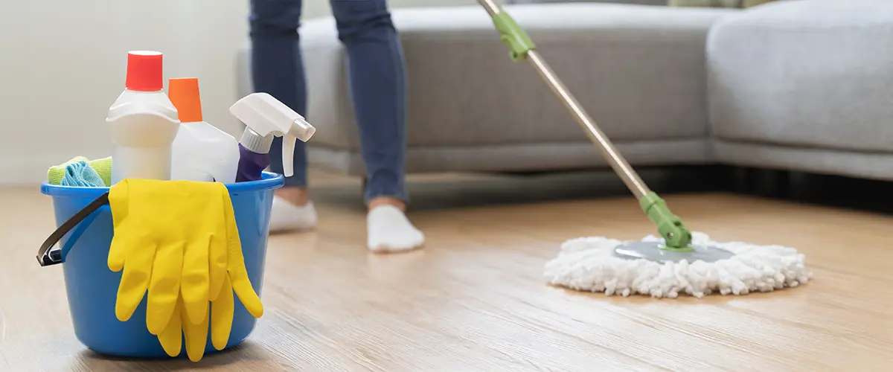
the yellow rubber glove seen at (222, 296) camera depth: 1.74m.
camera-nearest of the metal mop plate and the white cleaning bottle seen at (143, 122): The white cleaning bottle.
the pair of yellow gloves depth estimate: 1.69m.
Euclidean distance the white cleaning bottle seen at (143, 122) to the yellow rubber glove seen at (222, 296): 0.22m.
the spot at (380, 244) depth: 2.59m.
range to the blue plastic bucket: 1.74m.
